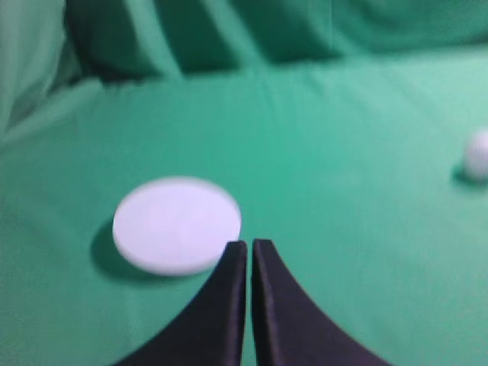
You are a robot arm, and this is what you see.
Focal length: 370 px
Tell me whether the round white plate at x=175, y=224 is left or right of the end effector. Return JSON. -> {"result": "left"}
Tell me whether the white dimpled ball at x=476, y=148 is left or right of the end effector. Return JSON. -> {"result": "right"}
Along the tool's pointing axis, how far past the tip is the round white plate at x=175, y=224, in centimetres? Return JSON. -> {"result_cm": 20.8}
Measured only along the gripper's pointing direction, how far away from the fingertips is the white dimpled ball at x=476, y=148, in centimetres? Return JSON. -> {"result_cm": 28.3}
